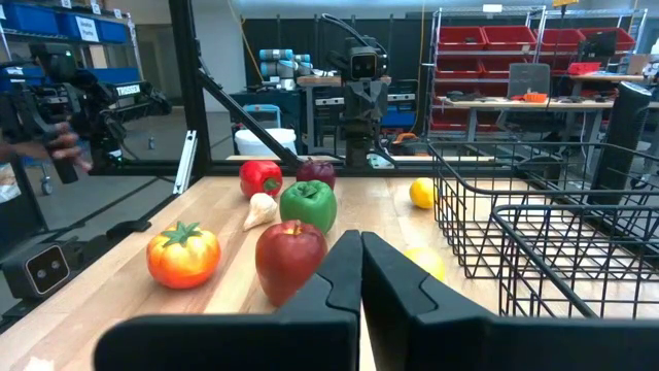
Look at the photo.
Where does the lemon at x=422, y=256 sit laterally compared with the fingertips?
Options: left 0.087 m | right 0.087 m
right 0.087 m
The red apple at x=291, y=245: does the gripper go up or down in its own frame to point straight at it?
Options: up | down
down
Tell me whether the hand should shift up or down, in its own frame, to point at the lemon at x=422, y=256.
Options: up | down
down
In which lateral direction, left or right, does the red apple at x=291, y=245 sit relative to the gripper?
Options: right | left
left
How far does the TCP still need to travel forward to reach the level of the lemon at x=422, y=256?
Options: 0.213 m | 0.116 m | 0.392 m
0.213 m
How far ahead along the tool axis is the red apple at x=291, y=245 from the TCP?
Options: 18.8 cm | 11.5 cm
18.8 cm
